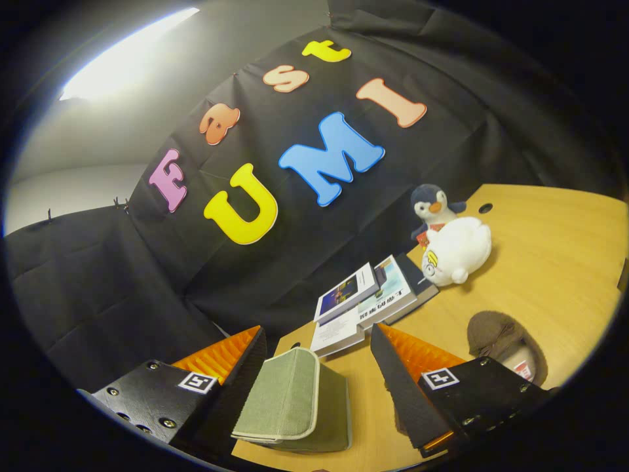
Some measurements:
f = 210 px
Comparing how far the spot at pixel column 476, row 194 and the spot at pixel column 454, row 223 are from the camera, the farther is the spot at pixel column 476, row 194.
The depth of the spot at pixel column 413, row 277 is fifty-three centimetres.
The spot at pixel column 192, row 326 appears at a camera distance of eighty-eight centimetres.
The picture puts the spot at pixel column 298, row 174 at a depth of eighty-three centimetres.
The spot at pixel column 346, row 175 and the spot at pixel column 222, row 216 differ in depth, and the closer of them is the spot at pixel column 346, row 175.
